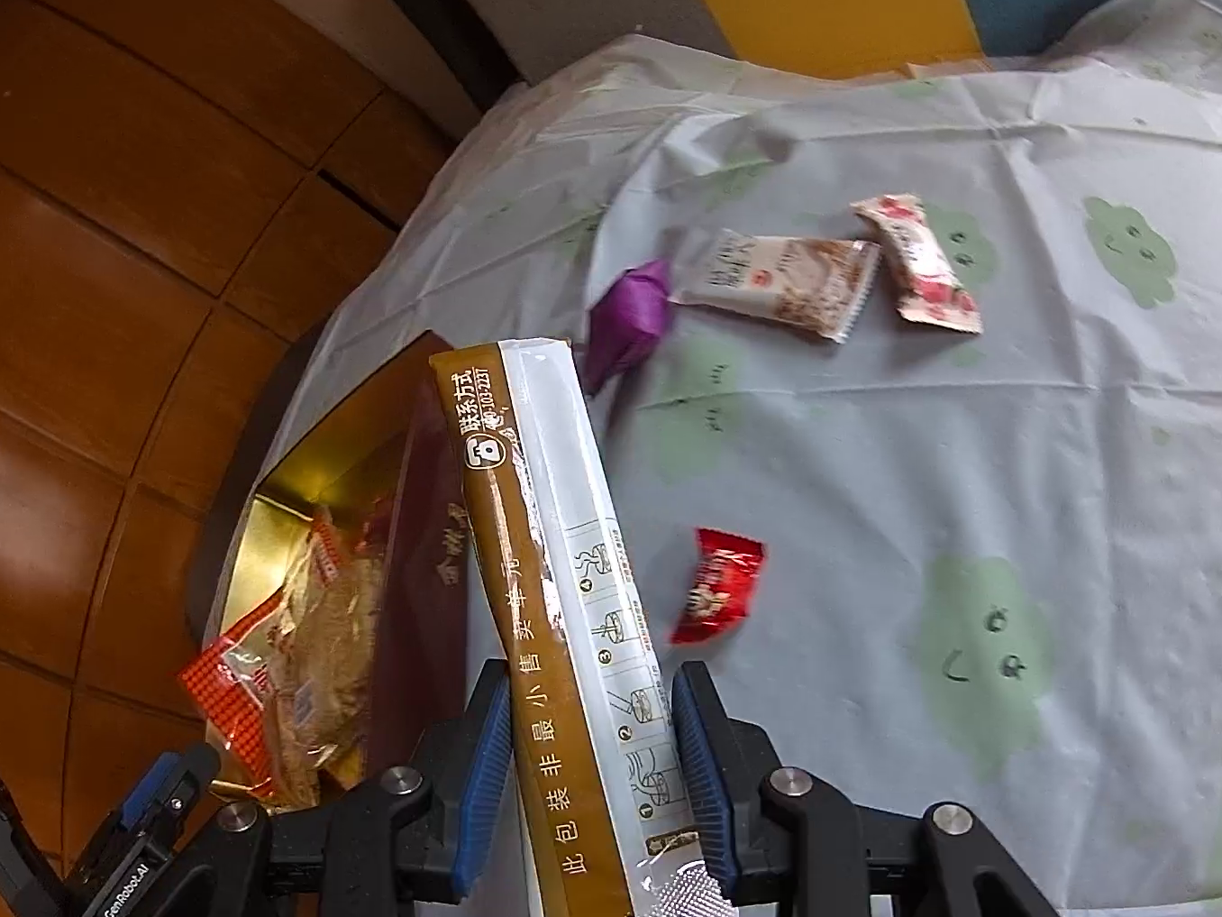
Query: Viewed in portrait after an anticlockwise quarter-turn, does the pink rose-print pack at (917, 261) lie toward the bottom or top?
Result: Top.
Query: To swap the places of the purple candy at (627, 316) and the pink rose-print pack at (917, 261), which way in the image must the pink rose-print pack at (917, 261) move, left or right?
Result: Left.
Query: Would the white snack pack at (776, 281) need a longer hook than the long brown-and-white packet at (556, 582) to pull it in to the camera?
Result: Yes.
